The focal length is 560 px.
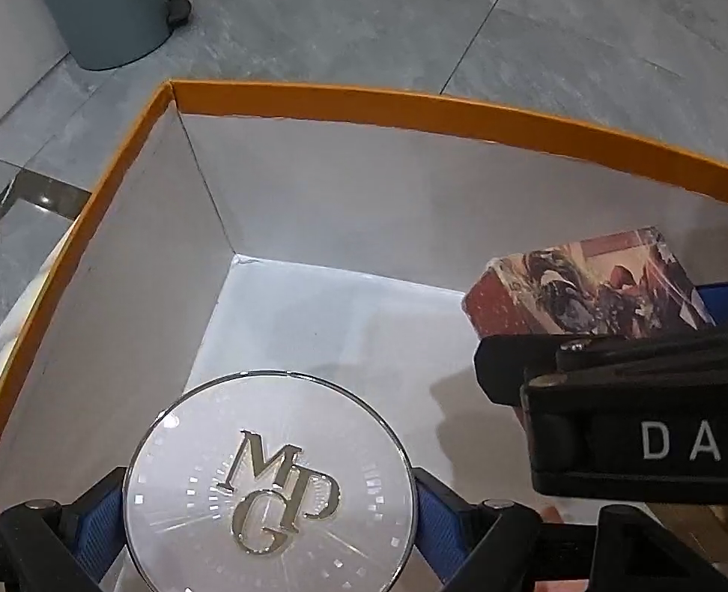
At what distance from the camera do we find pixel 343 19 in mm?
1071

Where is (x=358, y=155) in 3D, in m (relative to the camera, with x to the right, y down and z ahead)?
(-0.001, -0.052, 0.204)

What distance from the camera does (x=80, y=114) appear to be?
3.172 ft

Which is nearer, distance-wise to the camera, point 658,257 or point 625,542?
point 625,542

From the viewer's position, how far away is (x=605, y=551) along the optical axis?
7.8 cm

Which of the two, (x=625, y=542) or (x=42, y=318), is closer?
(x=625, y=542)

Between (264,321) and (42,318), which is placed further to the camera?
(264,321)

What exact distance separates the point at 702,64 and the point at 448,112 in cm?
120.8

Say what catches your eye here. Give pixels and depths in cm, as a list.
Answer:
- orange-rimmed cardboard box (422, 104): 17.6 cm
- orange-rimmed white box (497, 117): 17.4 cm
- round silver tin (270, 501): 11.8 cm

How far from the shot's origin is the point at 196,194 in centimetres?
21.2

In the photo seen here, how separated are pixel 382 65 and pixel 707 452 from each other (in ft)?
3.322

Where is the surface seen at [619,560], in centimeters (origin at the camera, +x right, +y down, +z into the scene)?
(4.2, 4.0, 7.4)

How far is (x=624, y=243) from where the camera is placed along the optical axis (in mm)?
172

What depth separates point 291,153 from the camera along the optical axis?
0.208m

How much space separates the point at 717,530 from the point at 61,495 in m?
0.235

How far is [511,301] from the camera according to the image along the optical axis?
0.468 ft

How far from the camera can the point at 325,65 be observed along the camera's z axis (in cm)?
98.8

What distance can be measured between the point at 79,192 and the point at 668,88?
113.3 centimetres
